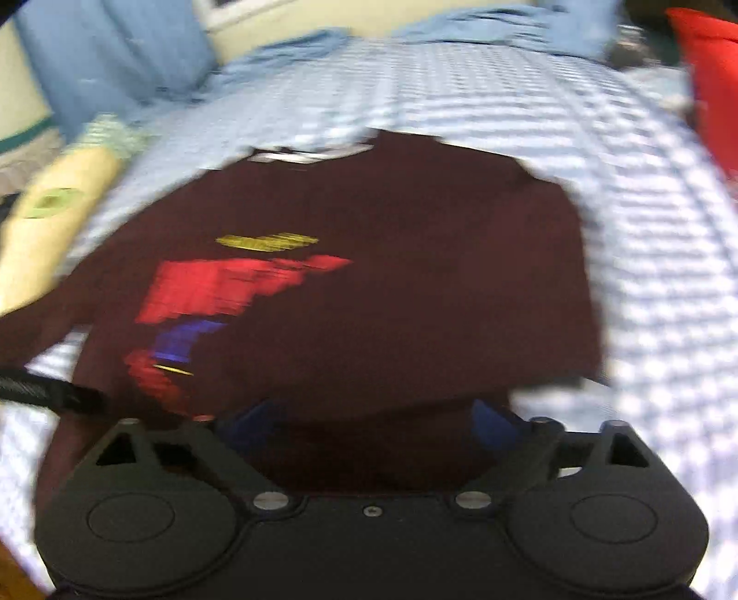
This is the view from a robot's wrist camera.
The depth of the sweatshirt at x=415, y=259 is 0.288 m.
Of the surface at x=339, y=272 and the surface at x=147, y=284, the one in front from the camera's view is the surface at x=339, y=272.
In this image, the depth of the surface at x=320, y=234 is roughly 0.336 m.
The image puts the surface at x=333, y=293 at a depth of 0.288 m.
